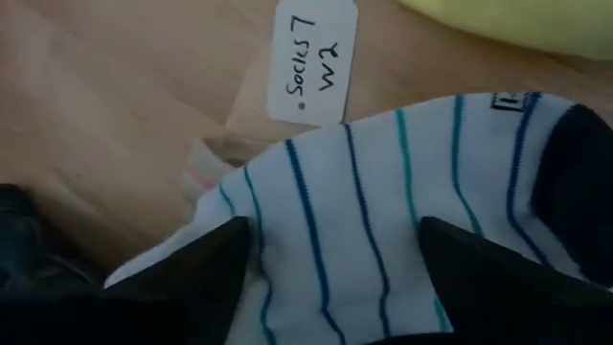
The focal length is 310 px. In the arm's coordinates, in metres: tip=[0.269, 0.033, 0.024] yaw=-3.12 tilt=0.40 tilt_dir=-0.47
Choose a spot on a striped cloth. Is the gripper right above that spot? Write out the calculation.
Striped cloth: at (335, 195)
Spot straight below the gripper: (340, 226)
Offset right in the image ≈ -0.002 m
Offset up in the image ≈ 0.011 m
Image right, in the arm's axes = (cos(yaw), sin(yaw)) = (cos(-3.12), sin(-3.12)) = (-1.000, -0.022)
Image up, in the arm's axes = (-sin(yaw), cos(yaw)) = (0.022, -1.000)
Move = offset right × image right + offset up × image up = -0.002 × (-1.000, -0.022) + 0.011 × (0.022, -1.000) = (0.002, -0.011) m
Goal = tip + move = (0.269, 0.033) + (0.002, -0.011) = (0.271, 0.022) m
Distance to move = √(0.002² + (-0.011)²) = 0.011 m
Lined up (within 0.02 m)? 0.011 < 0.02, so yes
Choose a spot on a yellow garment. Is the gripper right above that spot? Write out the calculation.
Yellow garment: at (565, 27)
Spot straight below the gripper: (340, 226)
Offset right in the image ≈ 0.062 m
Offset up in the image ≈ 0.064 m
Image right, in the arm's axes = (cos(yaw), sin(yaw)) = (cos(-3.12), sin(-3.12)) = (-1.000, -0.022)
Image up, in the arm's axes = (-sin(yaw), cos(yaw)) = (0.022, -1.000)
Move = offset right × image right + offset up × image up = 0.062 × (-1.000, -0.022) + 0.064 × (0.022, -1.000) = (-0.061, -0.065) m
Goal = tip + move = (0.269, 0.033) + (-0.061, -0.065) = (0.208, -0.032) m
Distance to move = √((-0.061)² + (-0.065)²) = 0.089 m
Lined up (within 0.02 m)? 0.089 ≥ 0.02, so no
